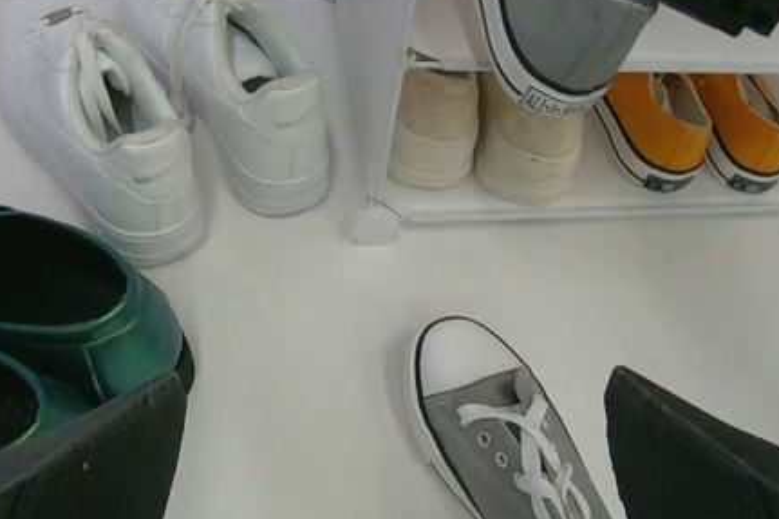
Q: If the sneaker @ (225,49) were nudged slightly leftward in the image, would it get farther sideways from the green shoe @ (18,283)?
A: no
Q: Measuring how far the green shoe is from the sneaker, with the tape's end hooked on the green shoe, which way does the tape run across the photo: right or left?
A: right
